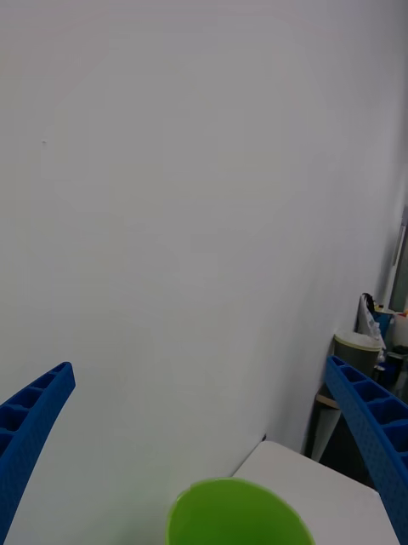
(1) please estimate depth for the grey-lidded container at <355, 357>
1. 250.0 cm
2. 145.2 cm
Solution: 2
(2) Verify: point <277, 46> has smaller depth from the camera than point <320, 123>.
1. Yes
2. No
Solution: 1
(3) Estimate how far from the lens point <133, 169> is.
1. 11.9 cm
2. 23.7 cm
3. 16.8 cm
4. 33.4 cm
Solution: 4
(4) Does point <216, 111> fall at a range of less than 30 cm from the camera?
1. No
2. Yes
Solution: 1
(5) Depth to point <117, 20>, please.
1. 28.6 cm
2. 46.7 cm
Solution: 1
(6) I want to know how far point <360, 260> is from the camera.
1. 109.9 cm
2. 45.4 cm
3. 70.6 cm
4. 170.9 cm
Solution: 4
